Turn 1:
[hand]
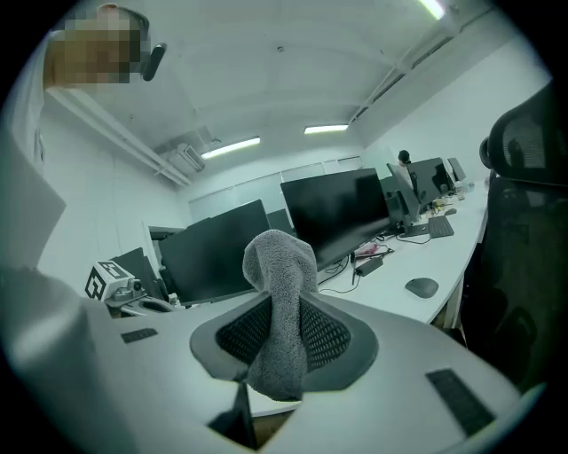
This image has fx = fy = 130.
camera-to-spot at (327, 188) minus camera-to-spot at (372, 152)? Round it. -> -108 inches.
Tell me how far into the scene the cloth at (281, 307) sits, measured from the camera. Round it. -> 4 inches.
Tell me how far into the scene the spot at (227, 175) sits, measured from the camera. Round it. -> 121 inches.
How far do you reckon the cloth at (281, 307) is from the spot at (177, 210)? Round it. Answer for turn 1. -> 144 inches.
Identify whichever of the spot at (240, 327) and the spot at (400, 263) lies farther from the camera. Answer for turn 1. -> The spot at (400, 263).
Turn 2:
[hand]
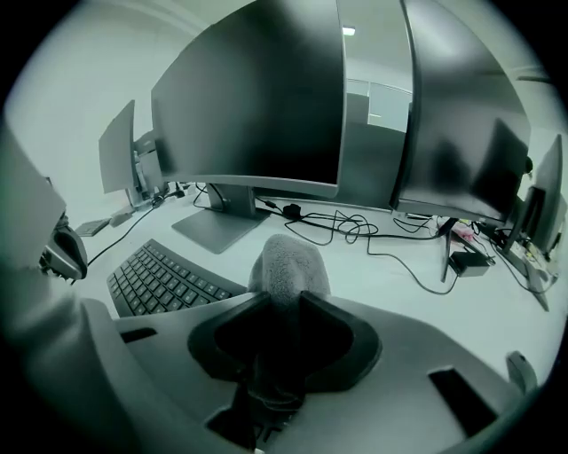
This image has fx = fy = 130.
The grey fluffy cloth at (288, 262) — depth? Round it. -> 5 inches.
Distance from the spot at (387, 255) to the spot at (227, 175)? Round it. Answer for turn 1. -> 136 inches.
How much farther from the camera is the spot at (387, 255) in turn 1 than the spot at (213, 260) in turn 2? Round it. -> 14 inches.
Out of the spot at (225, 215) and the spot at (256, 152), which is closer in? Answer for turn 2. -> The spot at (256, 152).
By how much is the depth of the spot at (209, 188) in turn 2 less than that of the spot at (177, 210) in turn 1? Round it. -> 93 inches.
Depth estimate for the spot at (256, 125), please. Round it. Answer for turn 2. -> 6 inches.
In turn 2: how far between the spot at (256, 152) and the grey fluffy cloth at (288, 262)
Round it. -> 6 inches.
